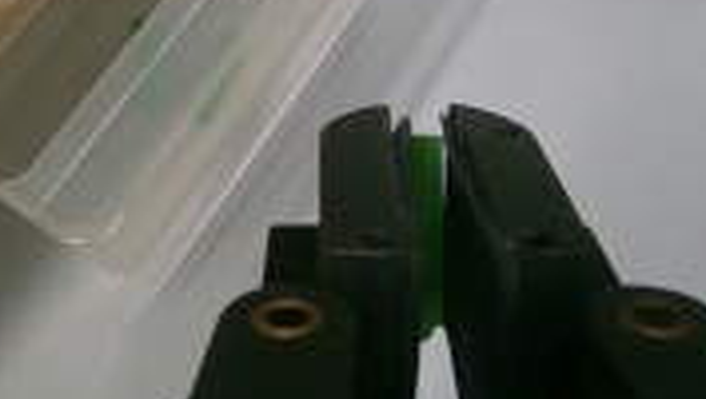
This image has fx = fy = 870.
- Tell me how much more distant the spot at (x=544, y=29) is than the spot at (x=85, y=185).
[A] 0.075 m
[B] 0.116 m
[C] 0.048 m
[D] 0.031 m
- B
- what depth is the spot at (x=121, y=29) at
[A] 0.495 m
[B] 0.961 m
[C] 0.255 m
[D] 1.865 m
- C
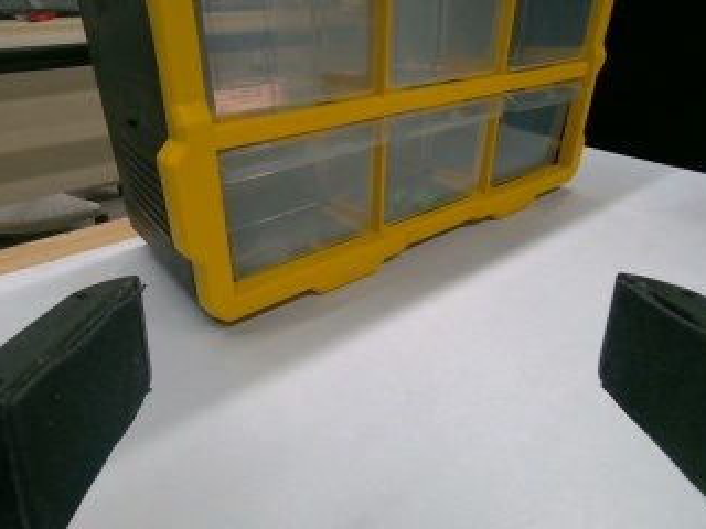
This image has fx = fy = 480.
- Tell me how much more distant the spot at (x=682, y=146) is than the spot at (x=120, y=230).
[A] 0.391 m
[B] 0.218 m
[C] 0.703 m
- A
- what depth is the spot at (x=95, y=144) at
[A] 1.212 m
[B] 2.489 m
- A
